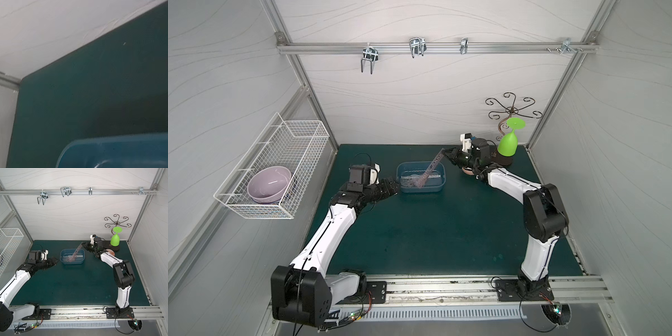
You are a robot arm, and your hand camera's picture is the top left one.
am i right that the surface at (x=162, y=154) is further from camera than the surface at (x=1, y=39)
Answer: no
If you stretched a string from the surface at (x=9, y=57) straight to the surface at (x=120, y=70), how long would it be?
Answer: That's roughly 0.327 metres.
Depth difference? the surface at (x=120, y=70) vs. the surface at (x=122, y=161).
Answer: About 0.071 metres further away.
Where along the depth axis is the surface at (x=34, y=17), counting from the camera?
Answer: 0.456 metres.
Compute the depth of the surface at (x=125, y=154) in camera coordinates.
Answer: Approximately 0.329 metres.
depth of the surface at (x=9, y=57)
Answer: About 0.607 metres from the camera.
